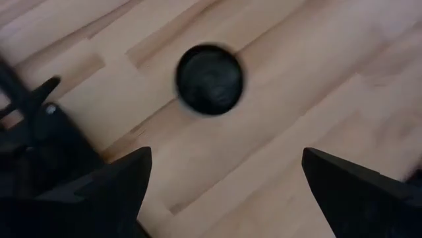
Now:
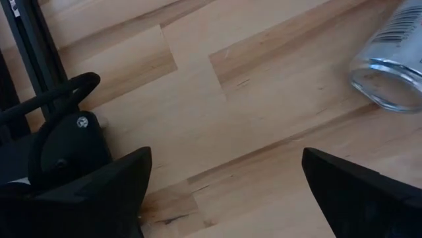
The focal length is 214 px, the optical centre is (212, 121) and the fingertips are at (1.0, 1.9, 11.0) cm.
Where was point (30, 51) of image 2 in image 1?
out of view
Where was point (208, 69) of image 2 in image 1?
[125, 61]
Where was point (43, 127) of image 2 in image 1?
[22, 121]
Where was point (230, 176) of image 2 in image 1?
[158, 120]
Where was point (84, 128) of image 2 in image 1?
[53, 114]
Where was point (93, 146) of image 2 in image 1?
[63, 124]
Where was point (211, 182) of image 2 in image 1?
[147, 127]
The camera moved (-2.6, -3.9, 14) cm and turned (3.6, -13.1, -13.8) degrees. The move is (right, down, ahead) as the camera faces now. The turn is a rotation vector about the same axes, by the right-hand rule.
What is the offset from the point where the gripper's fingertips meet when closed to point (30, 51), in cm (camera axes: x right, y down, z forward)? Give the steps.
Same point in image 1: out of view, so can't triangulate
Estimated depth ≈ 19.3 cm
Right of the camera ≈ -16.7 cm
Down from the camera ≈ -6.4 cm
From the fingertips = (right, down, depth) - fingertips = (-16.7, -6.4, 19.3) - (1.0, 1.9, 11.0) = (-17.7, -8.3, 8.3) cm
Between the fingers? no
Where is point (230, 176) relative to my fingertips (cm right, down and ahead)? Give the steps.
Same point in image 1: (158, 120)
Lens distortion: small
With the camera's turn undone = (158, 120) rotated by (-3.6, 13.1, 13.8) degrees = (208, 127)
Disparity in y = 127 - 176 = -49 px
Pixels from centre = 127 - 121 = 6 px
Depth = (focal length × move down - pixels from centre × move ahead) / disparity = (214 × (-3.9) - 6 × 14) / (-49) = (-834.6 - 84) / (-49) = -918.6 / (-49) = 18.7 cm
Right of the camera = (x - centre x) × depth / focal length = (230 - 212) × 18.7 / 214 = 1.6 cm
Down from the camera = (y - centre y) × depth / focal length = (176 - 121) × 18.7 / 214 = 4.8 cm
From the fingertips = (right, down, depth) - fingertips = (1.6, 4.8, 18.7) - (1.0, 1.9, 11.0) = (0.6, 2.9, 7.7) cm
Between the fingers? no
